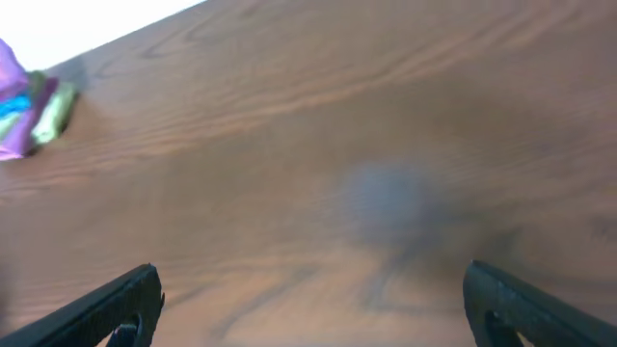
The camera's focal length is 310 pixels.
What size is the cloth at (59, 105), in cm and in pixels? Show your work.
Actual size ≈ 12.0 cm
Opposite edges: (40, 144), (71, 85)
Size in pixels = √((71 − 40)² + (144 − 85)²) = 67 px
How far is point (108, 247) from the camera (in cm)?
35.9
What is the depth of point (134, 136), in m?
0.447
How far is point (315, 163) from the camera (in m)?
0.321
